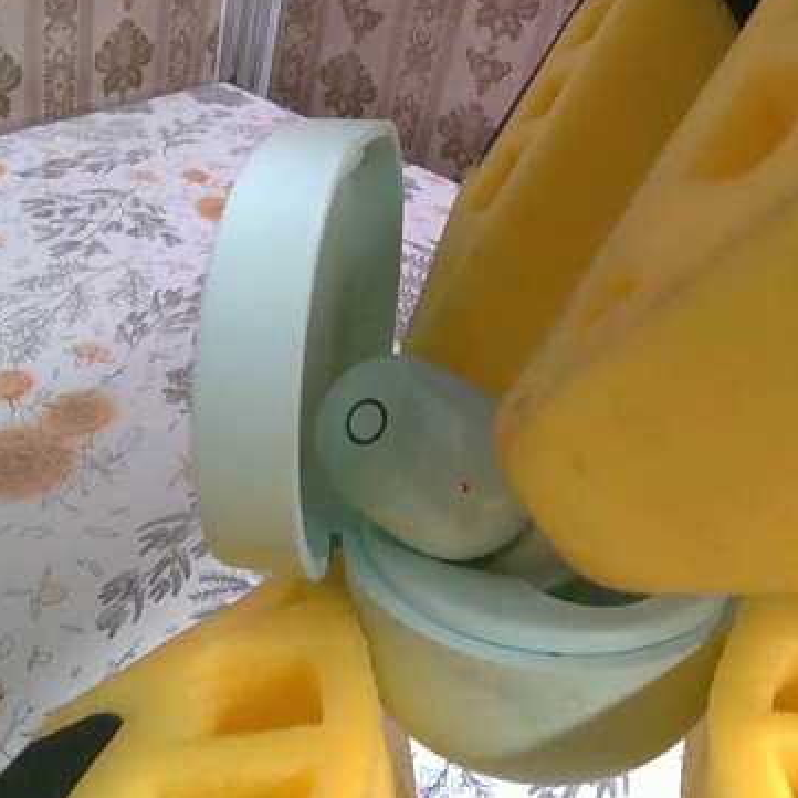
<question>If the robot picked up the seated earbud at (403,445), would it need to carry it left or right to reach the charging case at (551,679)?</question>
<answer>Right</answer>
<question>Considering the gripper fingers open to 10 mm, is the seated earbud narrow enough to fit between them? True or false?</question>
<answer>False</answer>
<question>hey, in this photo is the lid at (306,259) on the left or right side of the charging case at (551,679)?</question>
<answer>Left</answer>
